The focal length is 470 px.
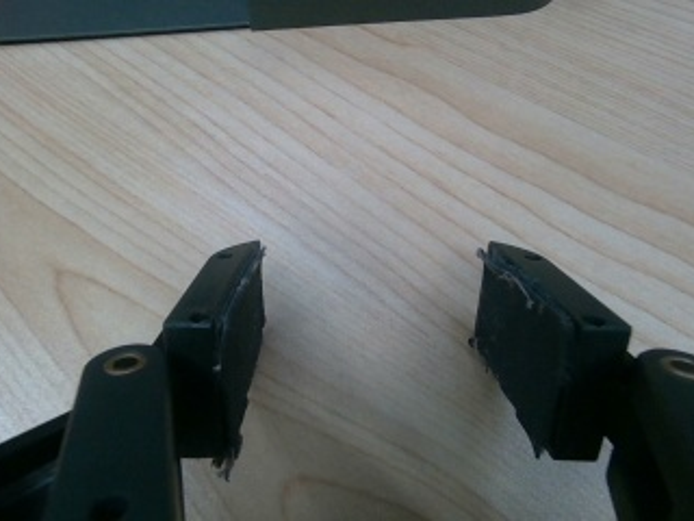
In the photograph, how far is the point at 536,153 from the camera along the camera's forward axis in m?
0.139

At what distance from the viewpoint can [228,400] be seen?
0.071 m

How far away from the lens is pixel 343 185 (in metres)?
0.131

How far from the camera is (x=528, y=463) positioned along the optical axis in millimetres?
96

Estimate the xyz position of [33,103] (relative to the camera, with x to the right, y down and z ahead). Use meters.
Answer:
(-0.100, -0.050, 0.144)

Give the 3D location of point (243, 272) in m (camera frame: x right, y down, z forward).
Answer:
(-0.019, 0.002, 0.084)

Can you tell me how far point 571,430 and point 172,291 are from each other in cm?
8.8

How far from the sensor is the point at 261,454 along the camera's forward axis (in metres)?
0.095

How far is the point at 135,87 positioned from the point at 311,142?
6.2 cm

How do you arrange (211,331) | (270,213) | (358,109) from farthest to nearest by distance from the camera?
(358,109), (270,213), (211,331)

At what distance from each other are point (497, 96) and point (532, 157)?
2.6 centimetres

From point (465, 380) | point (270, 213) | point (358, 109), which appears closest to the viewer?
point (465, 380)

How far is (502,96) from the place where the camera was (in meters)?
0.151

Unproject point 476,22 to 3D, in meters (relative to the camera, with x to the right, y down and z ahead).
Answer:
(0.046, -0.085, 0.170)

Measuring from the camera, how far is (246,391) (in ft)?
0.268

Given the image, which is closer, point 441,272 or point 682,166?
point 441,272

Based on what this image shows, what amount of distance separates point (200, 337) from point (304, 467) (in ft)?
0.140

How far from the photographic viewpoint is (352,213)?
12.6 centimetres

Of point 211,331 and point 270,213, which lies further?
point 270,213

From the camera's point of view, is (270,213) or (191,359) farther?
(270,213)

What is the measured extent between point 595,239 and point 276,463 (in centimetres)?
9.6

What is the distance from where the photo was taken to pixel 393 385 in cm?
10.4

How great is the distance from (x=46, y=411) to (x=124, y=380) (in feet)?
0.173
